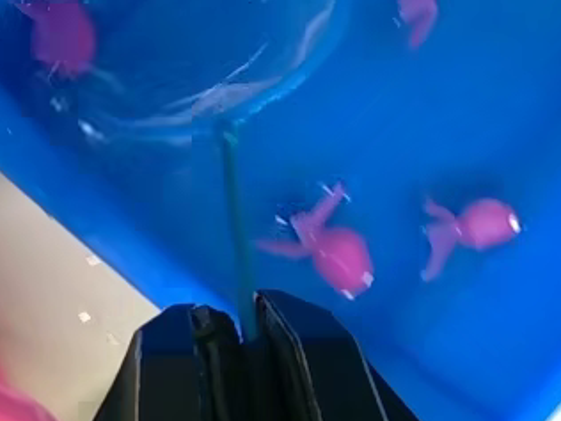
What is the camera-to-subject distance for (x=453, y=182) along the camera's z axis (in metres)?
0.229

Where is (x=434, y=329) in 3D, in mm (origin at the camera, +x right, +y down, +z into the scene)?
(48, 38, 226)

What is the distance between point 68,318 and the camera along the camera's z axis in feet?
0.653

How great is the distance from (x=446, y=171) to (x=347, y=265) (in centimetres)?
4.5

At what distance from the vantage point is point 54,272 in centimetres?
19.4

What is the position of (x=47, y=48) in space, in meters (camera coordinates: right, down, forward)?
(-0.062, -0.043, 0.180)

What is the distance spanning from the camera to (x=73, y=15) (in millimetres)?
178

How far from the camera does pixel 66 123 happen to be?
18.8cm

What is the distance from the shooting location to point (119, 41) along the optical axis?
18.3cm

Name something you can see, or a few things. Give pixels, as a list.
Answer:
- small net [210,47]

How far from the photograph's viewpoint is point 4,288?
0.626ft

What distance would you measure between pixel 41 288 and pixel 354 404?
14.9cm

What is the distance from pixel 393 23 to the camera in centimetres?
21.5
